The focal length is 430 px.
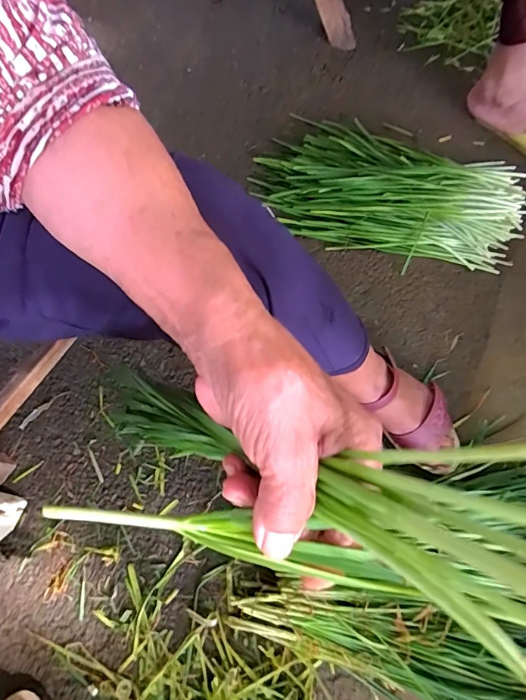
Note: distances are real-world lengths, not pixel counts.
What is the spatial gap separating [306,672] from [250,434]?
52.5 centimetres

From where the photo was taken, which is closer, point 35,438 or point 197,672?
point 197,672

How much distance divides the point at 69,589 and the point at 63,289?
0.459 meters

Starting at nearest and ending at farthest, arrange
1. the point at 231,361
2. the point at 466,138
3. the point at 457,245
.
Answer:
the point at 231,361 < the point at 457,245 < the point at 466,138

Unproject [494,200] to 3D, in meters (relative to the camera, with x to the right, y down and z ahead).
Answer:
(0.379, -0.246, 0.700)

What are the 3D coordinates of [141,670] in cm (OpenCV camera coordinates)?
(-15.3, 39.9, 55.0)

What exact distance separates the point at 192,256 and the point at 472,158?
0.858 metres

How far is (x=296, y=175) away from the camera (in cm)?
74.9

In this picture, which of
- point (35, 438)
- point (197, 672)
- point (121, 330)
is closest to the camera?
point (121, 330)

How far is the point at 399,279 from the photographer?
731 millimetres

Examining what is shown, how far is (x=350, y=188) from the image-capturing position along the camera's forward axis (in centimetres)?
72.2

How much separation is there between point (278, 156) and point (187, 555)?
0.684 m

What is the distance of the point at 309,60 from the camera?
87.9 centimetres

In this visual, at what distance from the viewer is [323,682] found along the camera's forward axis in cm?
55.5

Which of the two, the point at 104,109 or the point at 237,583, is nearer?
the point at 104,109

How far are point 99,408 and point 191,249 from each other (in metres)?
0.508

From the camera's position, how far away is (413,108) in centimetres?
83.9

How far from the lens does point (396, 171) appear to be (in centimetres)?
70.8

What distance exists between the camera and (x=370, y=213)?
73.4 cm

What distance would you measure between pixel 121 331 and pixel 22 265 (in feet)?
0.282

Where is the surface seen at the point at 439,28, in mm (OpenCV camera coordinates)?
(395, -724, 932)

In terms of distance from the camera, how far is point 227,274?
0.200 metres

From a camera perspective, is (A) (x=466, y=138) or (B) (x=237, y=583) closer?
(B) (x=237, y=583)
